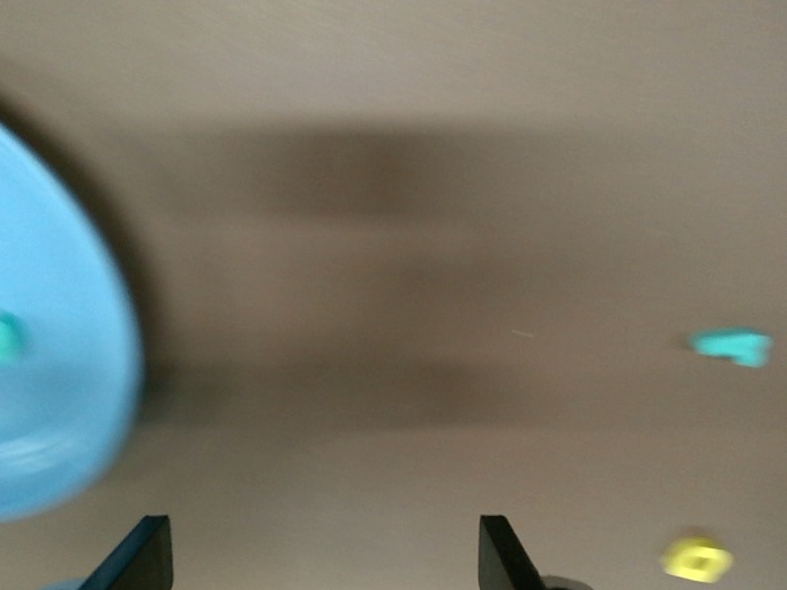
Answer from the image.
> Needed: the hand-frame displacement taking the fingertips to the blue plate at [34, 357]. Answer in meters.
left 0.128 metres, up 0.045 metres, forward 0.060 metres
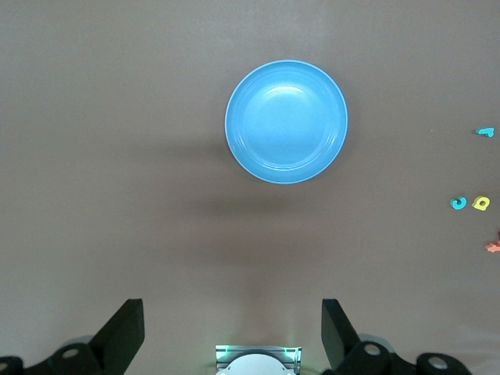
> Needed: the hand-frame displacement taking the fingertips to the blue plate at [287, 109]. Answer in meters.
right 0.066 metres, up 0.165 metres, forward 0.348 metres
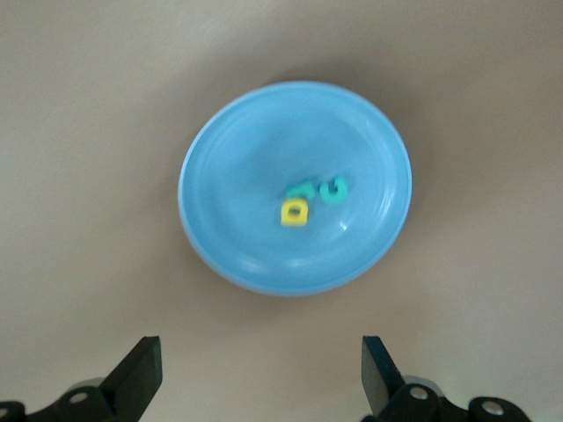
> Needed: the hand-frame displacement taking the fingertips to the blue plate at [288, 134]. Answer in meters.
right 0.013 metres, up 0.118 metres, forward 0.129 metres
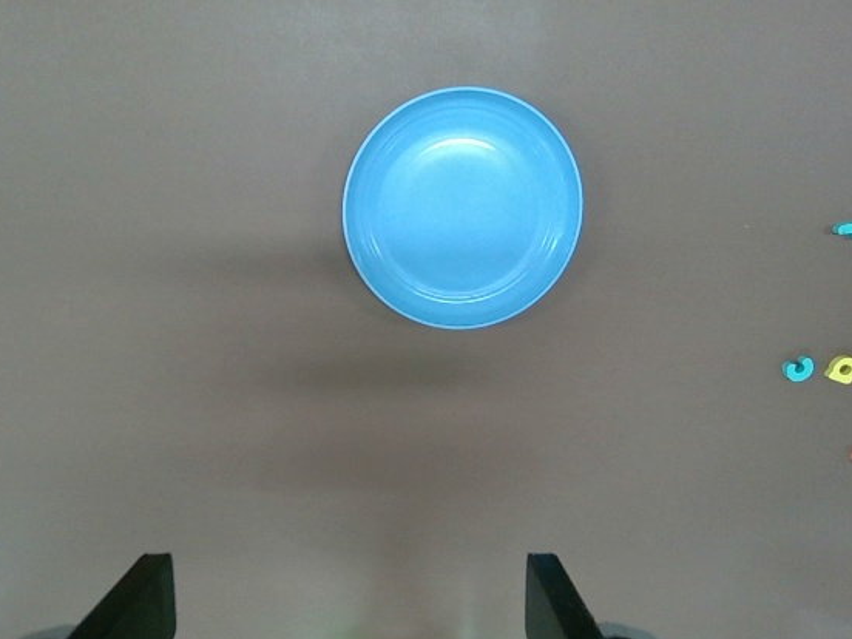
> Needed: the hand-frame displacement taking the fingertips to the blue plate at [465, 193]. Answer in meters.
right 0.074 metres, up 0.155 metres, forward 0.355 metres
